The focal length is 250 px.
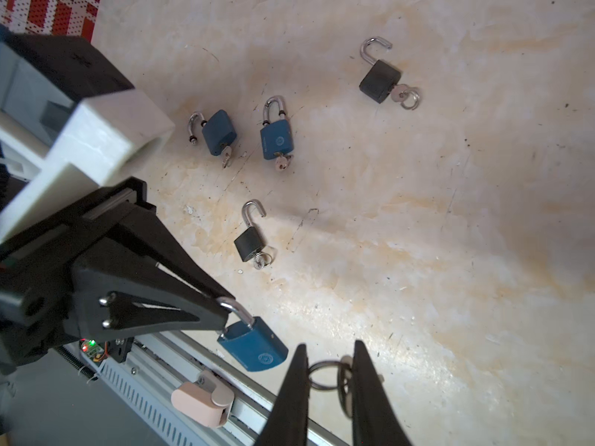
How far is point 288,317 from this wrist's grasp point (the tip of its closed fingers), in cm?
20.0

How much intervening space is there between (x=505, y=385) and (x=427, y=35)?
0.299 m

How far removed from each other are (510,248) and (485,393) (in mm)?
113

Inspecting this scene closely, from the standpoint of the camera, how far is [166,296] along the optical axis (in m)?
0.151

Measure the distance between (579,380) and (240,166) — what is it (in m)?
0.374

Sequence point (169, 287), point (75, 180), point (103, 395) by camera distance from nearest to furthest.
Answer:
1. point (75, 180)
2. point (169, 287)
3. point (103, 395)

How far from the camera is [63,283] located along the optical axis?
13.3 centimetres

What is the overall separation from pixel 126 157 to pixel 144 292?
0.073 metres

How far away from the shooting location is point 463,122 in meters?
0.207

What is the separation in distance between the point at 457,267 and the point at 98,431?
59.0cm

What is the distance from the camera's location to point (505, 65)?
193 mm

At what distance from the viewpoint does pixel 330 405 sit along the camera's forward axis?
0.065m

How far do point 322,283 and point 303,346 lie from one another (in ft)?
0.470

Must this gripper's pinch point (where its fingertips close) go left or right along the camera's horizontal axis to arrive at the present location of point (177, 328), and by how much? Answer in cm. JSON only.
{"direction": "left", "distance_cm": 8.5}

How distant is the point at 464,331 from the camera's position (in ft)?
0.651

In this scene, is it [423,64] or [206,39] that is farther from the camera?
[206,39]

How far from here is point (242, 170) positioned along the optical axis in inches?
13.30

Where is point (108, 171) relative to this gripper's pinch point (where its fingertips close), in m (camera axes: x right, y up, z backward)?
(-0.084, 0.068, -0.013)

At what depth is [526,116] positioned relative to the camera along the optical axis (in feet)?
0.603

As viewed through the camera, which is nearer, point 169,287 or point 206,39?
point 169,287

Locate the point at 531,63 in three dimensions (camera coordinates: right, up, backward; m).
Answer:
(0.195, 0.125, -0.184)

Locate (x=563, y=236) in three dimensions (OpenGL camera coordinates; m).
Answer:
(0.203, -0.010, -0.168)

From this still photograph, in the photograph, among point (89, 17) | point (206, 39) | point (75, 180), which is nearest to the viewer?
point (75, 180)

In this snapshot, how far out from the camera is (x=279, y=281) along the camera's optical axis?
297 mm

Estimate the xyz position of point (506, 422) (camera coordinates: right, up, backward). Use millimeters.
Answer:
(164, -147, -181)

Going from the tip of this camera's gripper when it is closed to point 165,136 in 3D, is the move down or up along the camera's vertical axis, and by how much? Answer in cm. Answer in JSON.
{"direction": "up", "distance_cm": 8.8}

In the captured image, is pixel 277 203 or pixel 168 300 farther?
pixel 277 203
